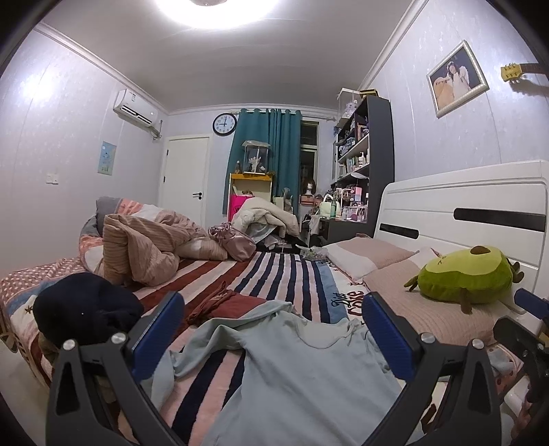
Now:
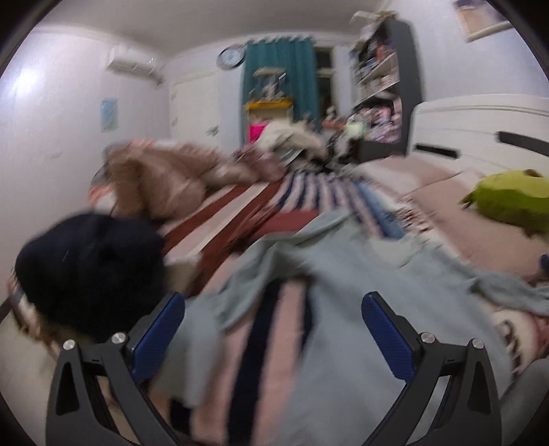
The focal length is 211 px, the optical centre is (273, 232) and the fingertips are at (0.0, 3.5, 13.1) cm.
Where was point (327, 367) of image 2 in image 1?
[240, 410]
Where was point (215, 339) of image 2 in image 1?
[170, 380]
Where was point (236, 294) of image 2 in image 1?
[188, 356]
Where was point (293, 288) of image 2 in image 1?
[234, 356]
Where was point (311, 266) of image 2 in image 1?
[244, 343]
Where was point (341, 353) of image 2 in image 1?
[254, 404]
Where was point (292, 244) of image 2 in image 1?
[231, 327]
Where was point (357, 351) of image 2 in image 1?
[266, 404]
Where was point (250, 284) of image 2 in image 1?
[200, 350]
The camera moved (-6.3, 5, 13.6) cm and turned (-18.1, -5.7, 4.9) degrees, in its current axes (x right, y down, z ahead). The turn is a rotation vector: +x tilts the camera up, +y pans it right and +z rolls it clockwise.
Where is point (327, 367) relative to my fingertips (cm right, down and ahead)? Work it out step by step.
In image 1: (240, 410)
Lens distortion: too large to triangulate
Estimated depth ≈ 19.9 cm
Right of the camera ≈ 6.2 cm
Down from the camera ≈ 15.5 cm
From the fingertips = (right, down, depth) - fingertips = (6.2, 15.5, 19.9) - (0.0, 3.5, 13.1) = (6.2, 12.0, 6.8) cm
Between the fingers? no
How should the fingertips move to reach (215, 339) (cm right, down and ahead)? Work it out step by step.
In image 1: (170, 380)
Lens distortion: too large to triangulate
Estimated depth ≈ 20.8 cm
Right of the camera ≈ -6.5 cm
Down from the camera ≈ 12.0 cm
From the fingertips = (right, down, depth) - fingertips = (-6.5, 12.0, 20.8) - (0.0, 3.5, 13.1) = (-6.5, 8.5, 7.7) cm
Between the fingers? no
